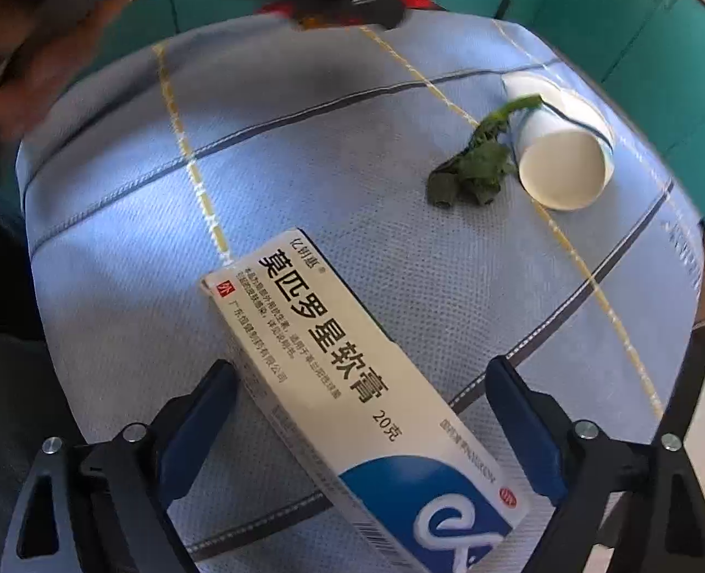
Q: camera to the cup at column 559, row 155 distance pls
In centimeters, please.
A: Somewhere near 13.0 centimeters.
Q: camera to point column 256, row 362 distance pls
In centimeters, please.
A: Somewhere near 9.2 centimeters.
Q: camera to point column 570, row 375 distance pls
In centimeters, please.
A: Somewhere near 12.6 centimeters.
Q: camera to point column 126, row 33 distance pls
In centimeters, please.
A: Somewhere near 36.1 centimeters.
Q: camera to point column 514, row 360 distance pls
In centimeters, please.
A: Somewhere near 12.6 centimeters.
